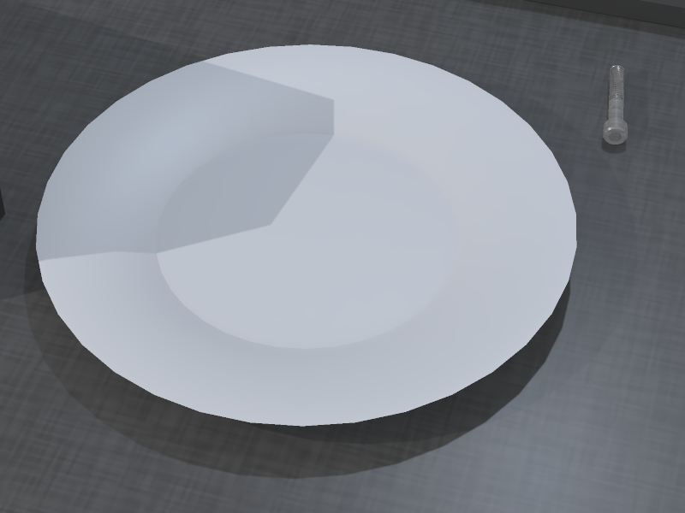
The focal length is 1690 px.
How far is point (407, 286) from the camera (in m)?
0.600
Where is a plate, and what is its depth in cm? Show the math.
Location: (306, 235)
Opposite edges: (37, 235), (575, 235)
Size in the image = 575 - 37 = 538 px
Actual size: about 19.2 cm
Depth = focal length * actual size / size in the image = 1690 * 19.2 / 538 = 60.3 cm
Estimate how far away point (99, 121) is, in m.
0.646
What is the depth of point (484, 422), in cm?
56.3
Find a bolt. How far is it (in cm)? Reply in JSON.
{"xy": [616, 109], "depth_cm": 66.2}
